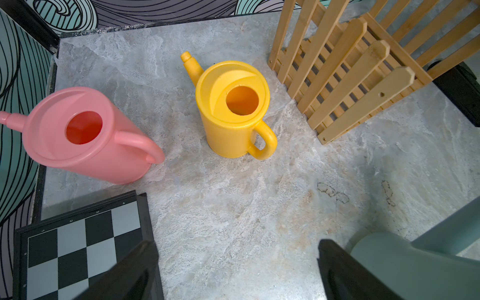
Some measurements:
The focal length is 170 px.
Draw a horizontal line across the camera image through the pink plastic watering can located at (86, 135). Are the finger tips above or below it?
Below.
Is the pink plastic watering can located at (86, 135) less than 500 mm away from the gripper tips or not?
Yes.
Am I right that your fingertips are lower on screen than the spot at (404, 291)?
No.
